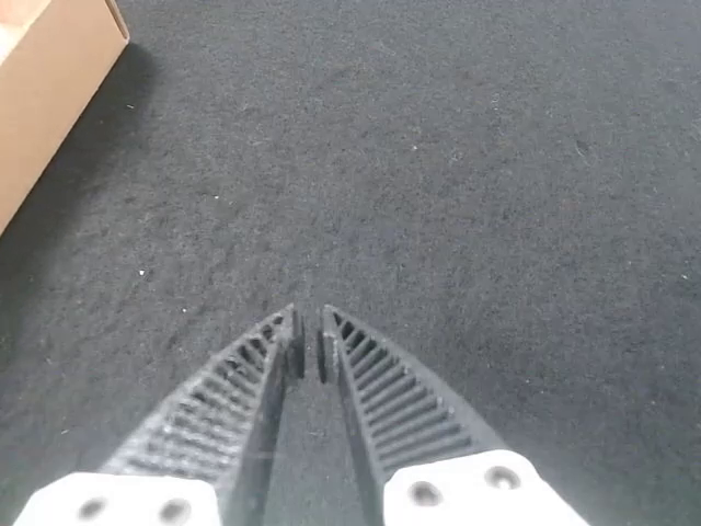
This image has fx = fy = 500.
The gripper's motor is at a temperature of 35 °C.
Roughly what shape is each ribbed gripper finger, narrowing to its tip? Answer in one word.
Triangular
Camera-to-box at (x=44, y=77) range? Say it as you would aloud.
Twenty-one centimetres
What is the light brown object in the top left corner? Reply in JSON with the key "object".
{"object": "cardboard box"}
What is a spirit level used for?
A spirit level is used to check whether a surface is perfectly horizontal or vertical.
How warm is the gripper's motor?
The gripper's motor is at 35 °C.
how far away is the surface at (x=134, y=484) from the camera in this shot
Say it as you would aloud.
Eight centimetres
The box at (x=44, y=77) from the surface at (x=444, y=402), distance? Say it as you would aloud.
Twenty-two centimetres
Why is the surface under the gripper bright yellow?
It isn't yellow; it's dark grey.
